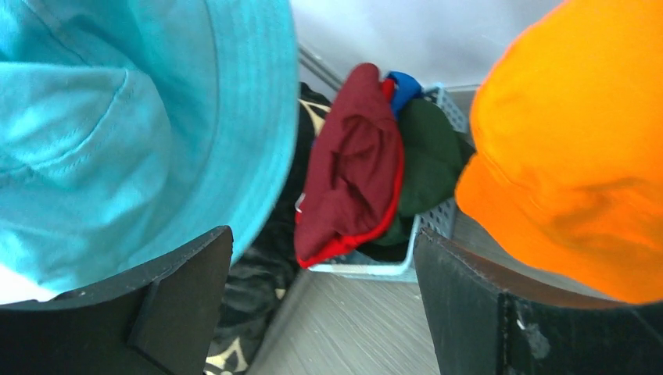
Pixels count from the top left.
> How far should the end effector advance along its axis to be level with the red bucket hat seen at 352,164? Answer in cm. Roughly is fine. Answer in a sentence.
The axial distance from the jaws to the red bucket hat seen at 352,164 is 26cm.
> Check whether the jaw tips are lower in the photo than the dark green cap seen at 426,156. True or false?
True.
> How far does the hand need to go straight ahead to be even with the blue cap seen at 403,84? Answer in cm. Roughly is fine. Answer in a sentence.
Measured along the approach axis, the fingertips are short of the blue cap seen at 403,84 by 34cm.
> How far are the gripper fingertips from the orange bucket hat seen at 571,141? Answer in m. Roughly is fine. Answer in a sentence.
The separation between the fingertips and the orange bucket hat seen at 571,141 measures 0.13m.
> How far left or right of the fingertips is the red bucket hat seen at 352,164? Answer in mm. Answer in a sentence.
The arm's lateral step to align the jaws with the red bucket hat seen at 352,164 is 39mm right.
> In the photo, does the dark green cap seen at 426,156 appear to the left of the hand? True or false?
False
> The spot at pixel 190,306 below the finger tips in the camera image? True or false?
True.
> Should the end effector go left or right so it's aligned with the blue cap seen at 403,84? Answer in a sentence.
Compared with the jaws, the blue cap seen at 403,84 is off to the right.
